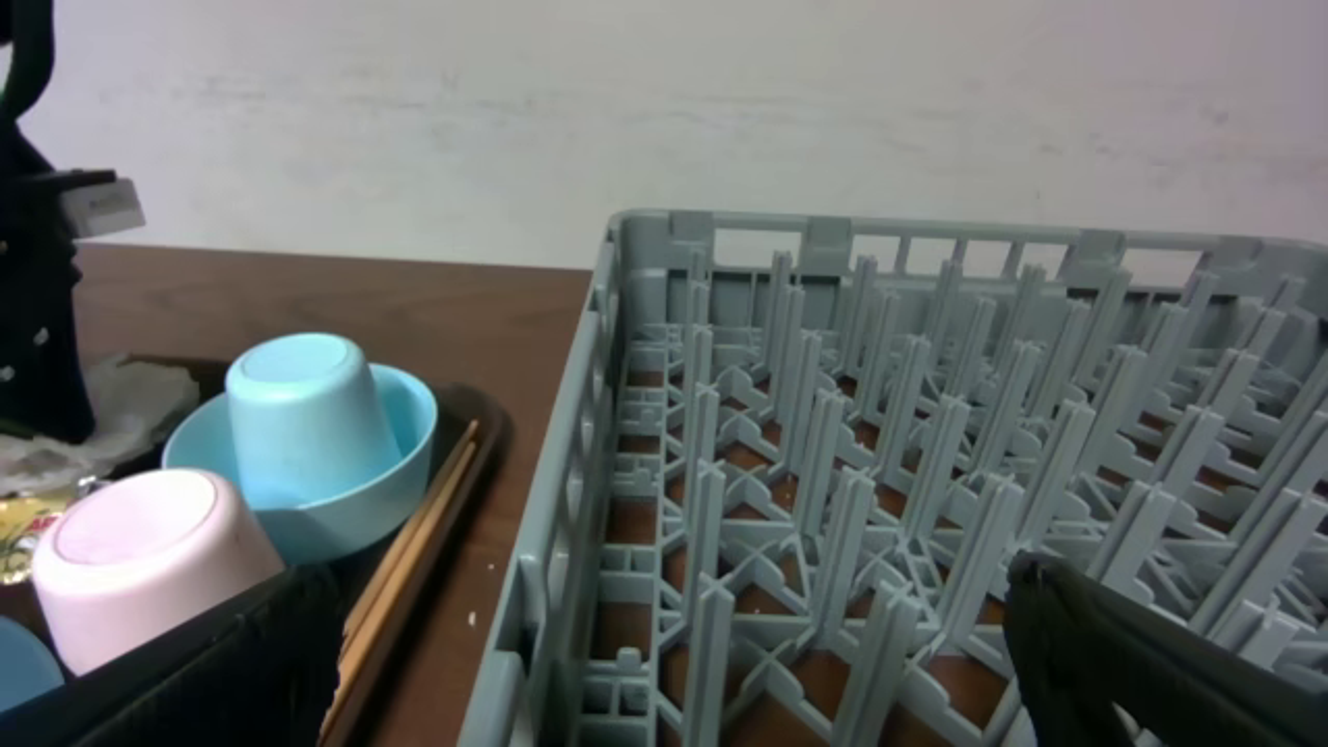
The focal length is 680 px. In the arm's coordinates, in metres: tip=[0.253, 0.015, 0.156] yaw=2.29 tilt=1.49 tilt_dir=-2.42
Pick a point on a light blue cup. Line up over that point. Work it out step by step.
Light blue cup: at (312, 426)
Where the gripper would land: below the image
Error right in the image ≈ -0.144 m
Error up in the image ≈ 0.163 m
Image right, in the arm's axes = (cos(yaw), sin(yaw)) = (cos(2.29), sin(2.29)) = (-0.659, 0.752)
Image up, in the arm's axes = (-sin(yaw), cos(yaw)) = (-0.752, -0.659)
Move = error right * image right + error up * image up = -0.144 * (-0.659, 0.752) + 0.163 * (-0.752, -0.659) = (-0.028, -0.216) m
Goal = tip + move = (0.253, 0.015) + (-0.028, -0.216) = (0.225, -0.201) m
Length of the move = sqrt((-0.028)^2 + (-0.216)^2) = 0.218 m
Lined up to begin with (within 0.02 m)? 0.218 >= 0.02, so no
